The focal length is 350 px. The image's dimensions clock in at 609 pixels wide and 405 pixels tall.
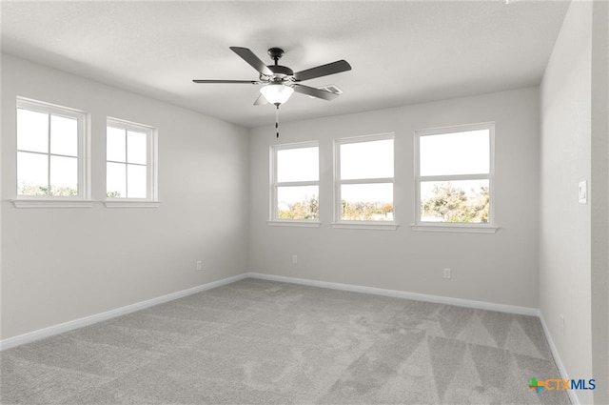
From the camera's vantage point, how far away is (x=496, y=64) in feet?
10.7

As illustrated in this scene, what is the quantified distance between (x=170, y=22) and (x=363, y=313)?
3.36 metres

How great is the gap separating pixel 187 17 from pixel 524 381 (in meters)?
3.48

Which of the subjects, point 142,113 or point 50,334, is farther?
point 142,113

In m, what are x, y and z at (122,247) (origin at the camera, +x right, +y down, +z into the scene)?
(-2.09, 0.51, 3.99)

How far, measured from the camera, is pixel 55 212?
3.37 metres

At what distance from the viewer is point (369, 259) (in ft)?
16.0

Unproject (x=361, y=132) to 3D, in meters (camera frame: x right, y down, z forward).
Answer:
(0.81, -0.99, 4.97)

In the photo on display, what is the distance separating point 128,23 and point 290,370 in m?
2.82

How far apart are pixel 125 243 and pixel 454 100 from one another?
4.31m

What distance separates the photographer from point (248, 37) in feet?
8.95

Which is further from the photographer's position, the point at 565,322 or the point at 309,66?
the point at 309,66

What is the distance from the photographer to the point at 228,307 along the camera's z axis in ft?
13.8

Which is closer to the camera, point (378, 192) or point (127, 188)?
point (127, 188)

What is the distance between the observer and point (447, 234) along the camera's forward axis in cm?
438

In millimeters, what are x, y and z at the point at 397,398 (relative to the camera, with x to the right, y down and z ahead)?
(590, 1246, 2213)

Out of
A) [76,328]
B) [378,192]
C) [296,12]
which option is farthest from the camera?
[378,192]

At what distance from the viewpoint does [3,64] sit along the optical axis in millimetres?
2992

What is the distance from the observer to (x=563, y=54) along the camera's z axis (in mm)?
2504

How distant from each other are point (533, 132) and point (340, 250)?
2.81m

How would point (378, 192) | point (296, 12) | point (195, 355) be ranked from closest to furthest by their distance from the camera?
point (296, 12) < point (195, 355) < point (378, 192)

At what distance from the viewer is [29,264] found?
3.17m

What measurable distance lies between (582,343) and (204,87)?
3936 mm
